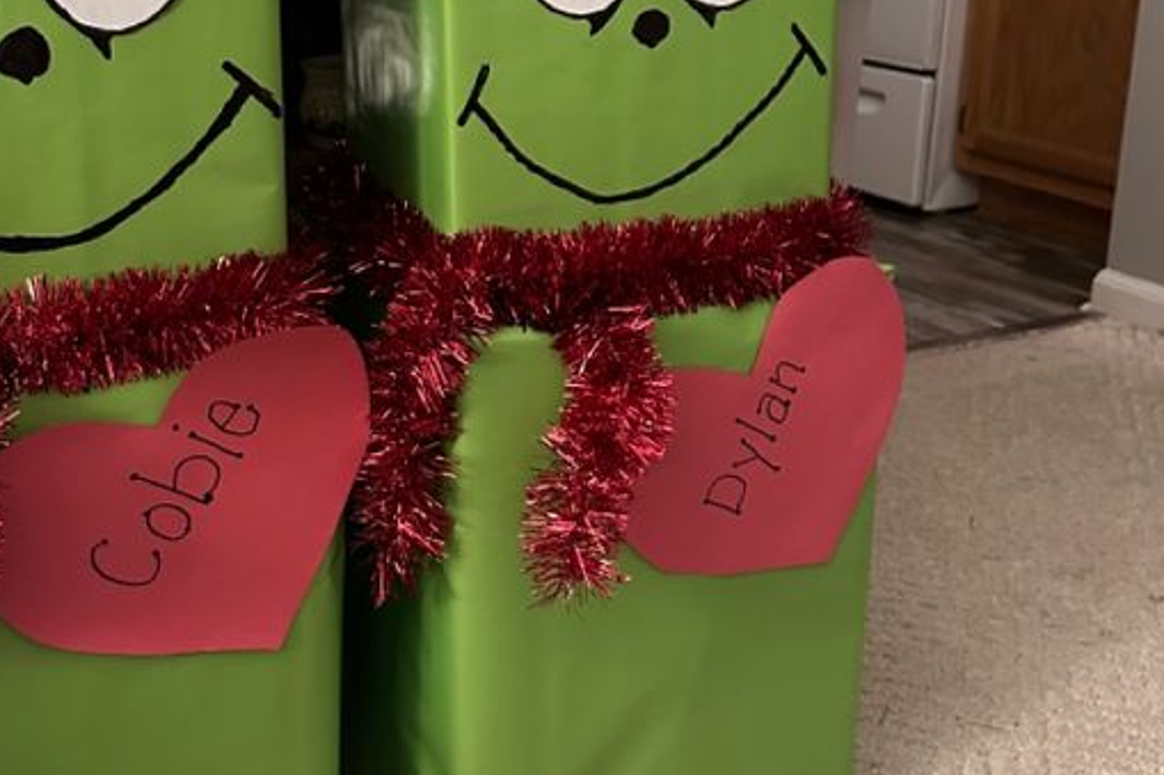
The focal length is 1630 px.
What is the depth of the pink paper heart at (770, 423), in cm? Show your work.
Edge pixels: (838, 259), (740, 577)
Actual size ≈ 22.0 cm
Size in the image = √((838 - 740)² + (577 - 259)²) = 333 px
Depth = focal length · actual size / size in the image = 1630 · 22.0 / 333 = 107.7 cm
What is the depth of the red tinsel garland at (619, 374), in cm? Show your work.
Edge pixels: (303, 235), (868, 235)
Actual size ≈ 34.2 cm
Size in the image = 868 - 303 = 565 px
Depth = focal length · actual size / size in the image = 1630 · 34.2 / 565 = 98.7 cm
